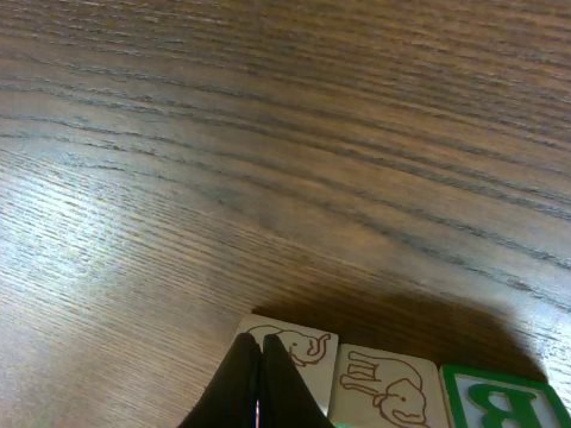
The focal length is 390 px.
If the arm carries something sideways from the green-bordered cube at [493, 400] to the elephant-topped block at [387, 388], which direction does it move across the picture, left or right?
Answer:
Left
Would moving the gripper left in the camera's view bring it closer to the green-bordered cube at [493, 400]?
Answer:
No
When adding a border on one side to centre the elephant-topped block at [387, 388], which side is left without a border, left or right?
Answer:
Left
